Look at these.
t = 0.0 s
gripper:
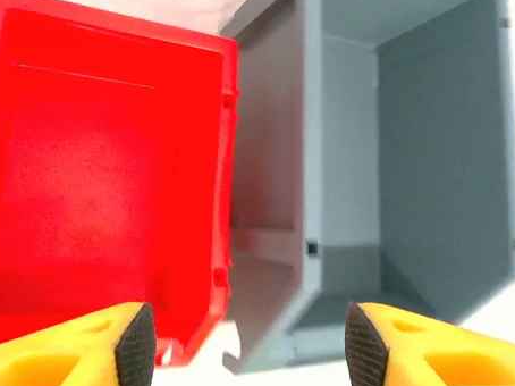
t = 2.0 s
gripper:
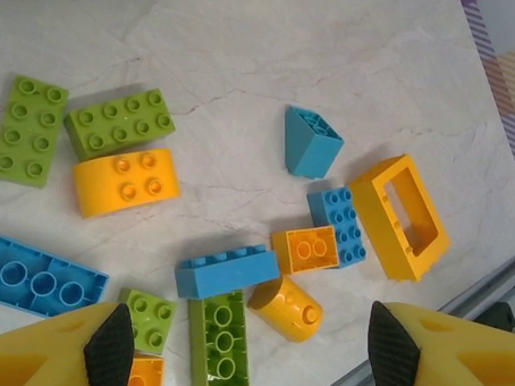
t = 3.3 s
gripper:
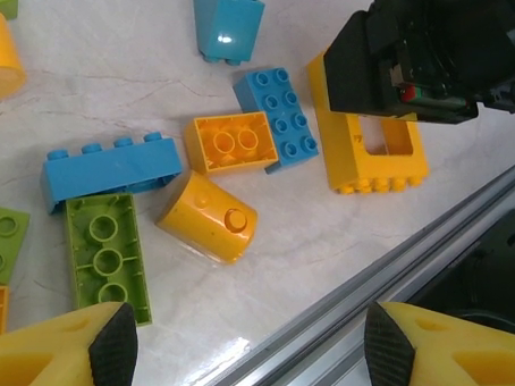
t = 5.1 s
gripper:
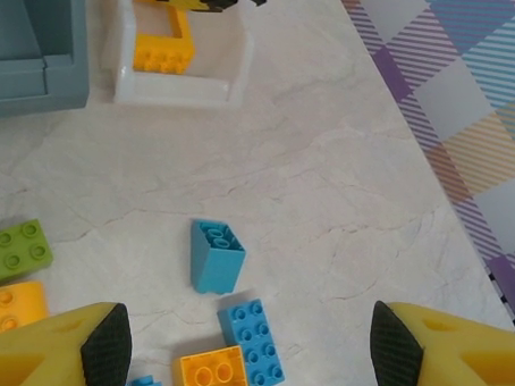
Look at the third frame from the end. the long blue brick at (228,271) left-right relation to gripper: left
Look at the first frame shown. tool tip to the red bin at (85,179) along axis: 17 cm
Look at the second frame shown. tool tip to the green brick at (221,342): 22 cm
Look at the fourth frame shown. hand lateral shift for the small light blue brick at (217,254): 2 cm left
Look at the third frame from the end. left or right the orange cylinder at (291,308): right
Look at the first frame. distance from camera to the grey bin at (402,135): 34 cm
